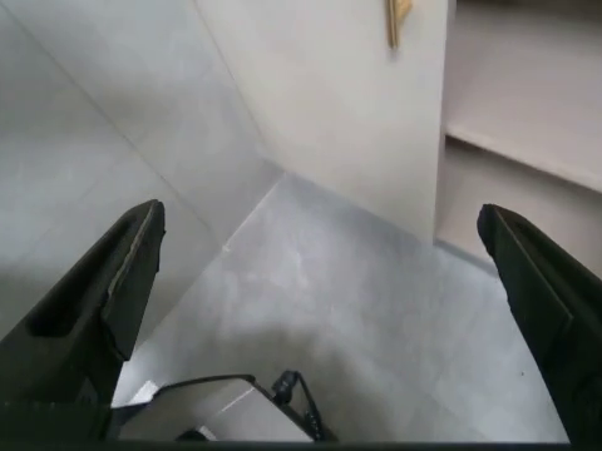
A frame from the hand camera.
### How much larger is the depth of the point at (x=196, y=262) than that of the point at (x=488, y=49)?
14.1 in

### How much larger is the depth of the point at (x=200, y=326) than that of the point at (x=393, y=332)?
4.9 in

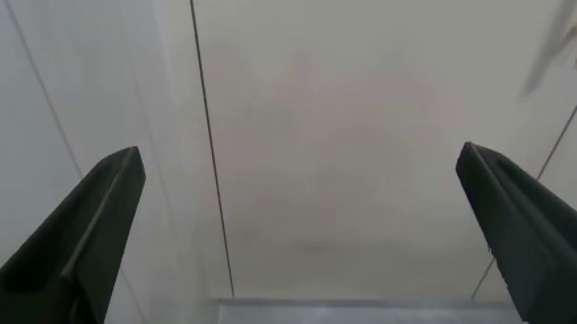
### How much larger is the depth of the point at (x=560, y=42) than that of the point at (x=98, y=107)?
6.7 in

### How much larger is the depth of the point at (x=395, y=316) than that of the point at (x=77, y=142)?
21.3 in

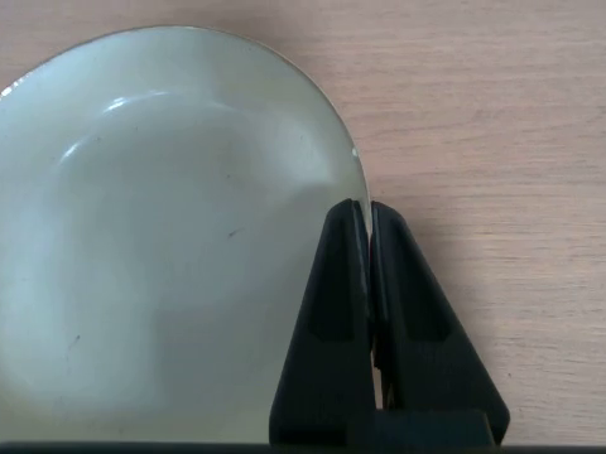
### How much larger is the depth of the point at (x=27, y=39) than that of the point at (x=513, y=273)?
2.4 in

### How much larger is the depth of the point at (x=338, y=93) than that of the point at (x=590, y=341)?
1.5 in

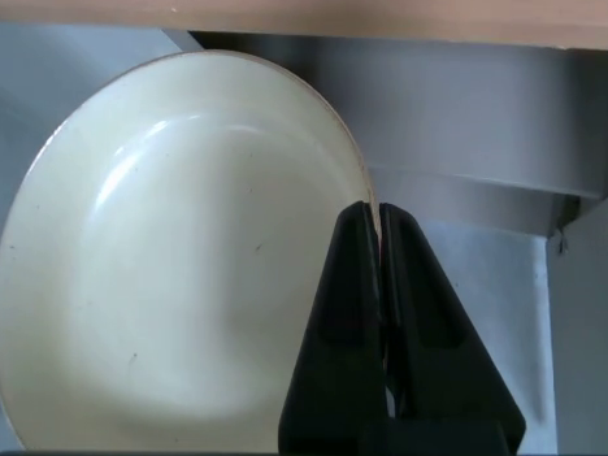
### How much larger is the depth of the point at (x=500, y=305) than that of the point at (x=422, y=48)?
10.3 in

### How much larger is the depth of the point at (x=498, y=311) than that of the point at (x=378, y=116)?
10.1 in

